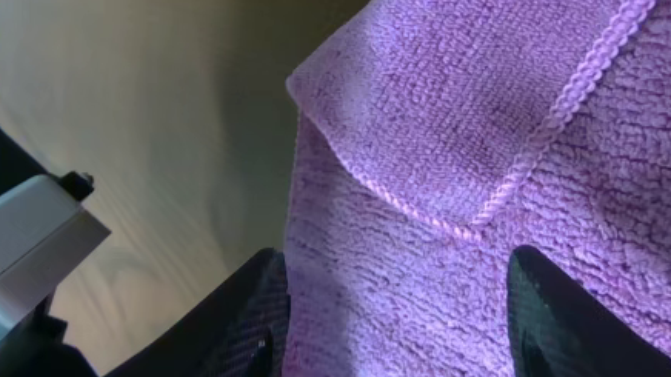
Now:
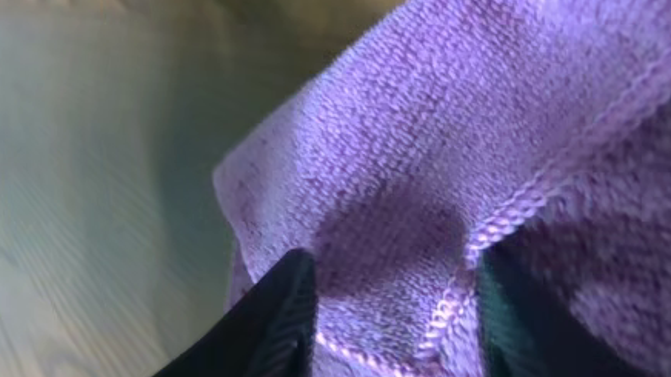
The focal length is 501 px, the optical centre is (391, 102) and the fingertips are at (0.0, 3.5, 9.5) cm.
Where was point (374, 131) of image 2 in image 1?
[440, 33]
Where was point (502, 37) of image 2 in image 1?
out of view
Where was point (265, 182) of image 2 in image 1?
[343, 85]
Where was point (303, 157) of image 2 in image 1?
[383, 58]
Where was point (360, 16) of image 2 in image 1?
out of view
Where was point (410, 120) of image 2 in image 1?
[468, 24]
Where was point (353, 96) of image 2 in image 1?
[423, 6]
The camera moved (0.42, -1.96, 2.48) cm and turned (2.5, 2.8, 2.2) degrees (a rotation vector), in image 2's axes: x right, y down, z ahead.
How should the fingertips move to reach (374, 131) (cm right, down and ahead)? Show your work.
In image 1: (440, 33)
Lens distortion: small
Corrected for the turn = (440, 33) rotated by (-2.5, -2.8, -2.2) degrees = (413, 54)
Disparity in y = 54 - 131 = -77 px
Pixels from centre = 54 - 102 = -48 px
Depth = (focal length × move down - pixels from centre × move ahead) / disparity = (501 × (-1.96) - (-48) × 2.48) / (-77) = (-981.96 - (-119.04)) / (-77) = -862.92 / (-77) = 11.2 cm
Right of the camera = (x - centre x) × depth / focal length = (374 - 391) × 11.2 / 501 = -0.4 cm
Down from the camera = (y - centre y) × depth / focal length = (131 - 102) × 11.2 / 501 = 0.6 cm
Offset = (right, down, depth) - fingertips = (-0.4, 0.6, 11.2) - (0.0, 3.5, 9.5) = (-0.4, -2.9, 1.7) cm
Would closing now pinch that exact spot? no
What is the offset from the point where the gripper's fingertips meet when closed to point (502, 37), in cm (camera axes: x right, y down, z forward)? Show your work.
In image 1: out of view, so can't triangulate
Depth by eye ≈ 9.4 cm
Right of the camera = (x - centre x) × depth / focal length = (502 - 391) × 9.4 / 501 = 2.1 cm
Down from the camera = (y - centre y) × depth / focal length = (37 - 102) × 9.4 / 501 = -1.2 cm
Offset = (right, down, depth) - fingertips = (2.1, -1.2, 9.4) - (0.0, 3.5, 9.5) = (2.1, -4.7, -0.1) cm
Would closing now pinch that exact spot? no
